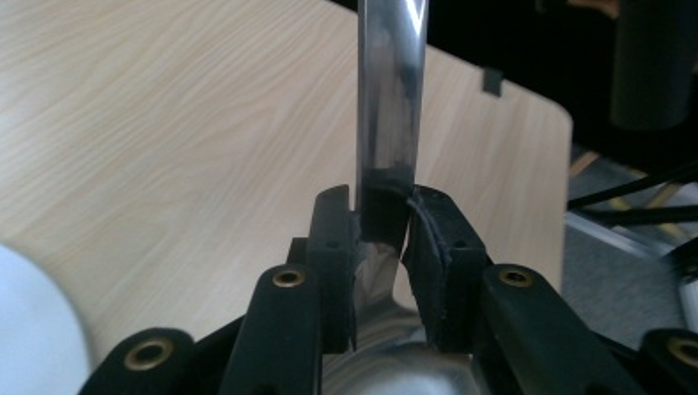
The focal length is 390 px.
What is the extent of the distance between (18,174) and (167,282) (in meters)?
0.11

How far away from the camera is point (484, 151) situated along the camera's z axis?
325mm

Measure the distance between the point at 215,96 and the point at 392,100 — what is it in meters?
0.24

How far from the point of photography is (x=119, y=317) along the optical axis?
0.18m

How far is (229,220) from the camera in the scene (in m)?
0.23

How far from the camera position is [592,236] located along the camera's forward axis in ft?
4.39

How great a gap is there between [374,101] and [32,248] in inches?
8.02

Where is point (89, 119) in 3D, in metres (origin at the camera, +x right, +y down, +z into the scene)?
(-0.172, -0.052, 0.250)

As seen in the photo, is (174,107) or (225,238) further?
(174,107)

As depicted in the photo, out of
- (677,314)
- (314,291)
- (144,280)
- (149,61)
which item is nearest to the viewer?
(314,291)

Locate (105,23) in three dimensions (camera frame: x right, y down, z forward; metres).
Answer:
(-0.201, -0.143, 0.310)

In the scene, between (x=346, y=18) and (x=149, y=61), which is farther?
(x=346, y=18)

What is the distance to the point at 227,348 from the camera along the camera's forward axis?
67 mm

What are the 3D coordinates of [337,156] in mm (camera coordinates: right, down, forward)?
(-9, -30, 282)

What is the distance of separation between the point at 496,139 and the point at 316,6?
0.768 feet

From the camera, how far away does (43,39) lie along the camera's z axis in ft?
0.93

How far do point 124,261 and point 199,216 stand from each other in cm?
4.5

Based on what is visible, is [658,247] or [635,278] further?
[658,247]

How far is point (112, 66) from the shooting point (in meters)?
0.28

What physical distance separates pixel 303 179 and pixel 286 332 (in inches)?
8.18

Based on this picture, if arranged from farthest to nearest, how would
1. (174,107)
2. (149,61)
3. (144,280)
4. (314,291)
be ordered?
(149,61)
(174,107)
(144,280)
(314,291)

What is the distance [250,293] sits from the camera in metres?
0.21

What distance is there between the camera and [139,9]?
0.33 meters
